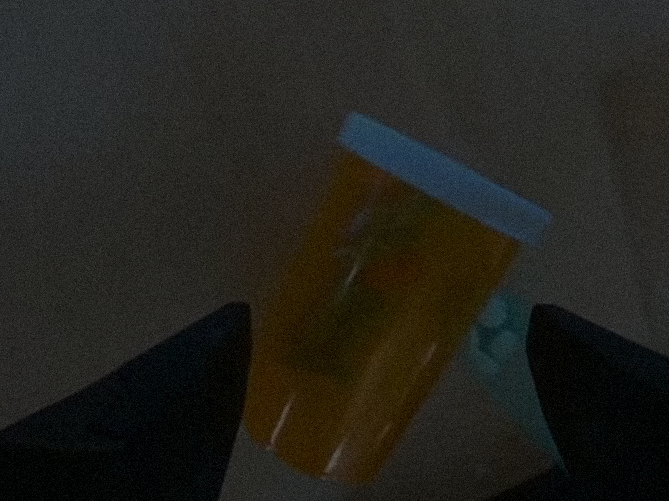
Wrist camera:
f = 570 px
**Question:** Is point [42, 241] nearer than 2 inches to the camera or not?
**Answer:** No.

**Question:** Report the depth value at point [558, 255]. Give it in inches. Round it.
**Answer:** 6 inches.

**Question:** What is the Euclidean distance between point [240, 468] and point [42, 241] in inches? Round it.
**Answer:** 3 inches.

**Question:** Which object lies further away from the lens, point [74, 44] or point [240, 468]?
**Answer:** Point [240, 468].

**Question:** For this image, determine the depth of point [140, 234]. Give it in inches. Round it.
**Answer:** 5 inches.

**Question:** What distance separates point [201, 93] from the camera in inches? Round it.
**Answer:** 5 inches.

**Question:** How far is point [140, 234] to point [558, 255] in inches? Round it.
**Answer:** 4 inches.

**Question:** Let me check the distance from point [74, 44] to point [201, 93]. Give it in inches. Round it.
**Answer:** 1 inch.

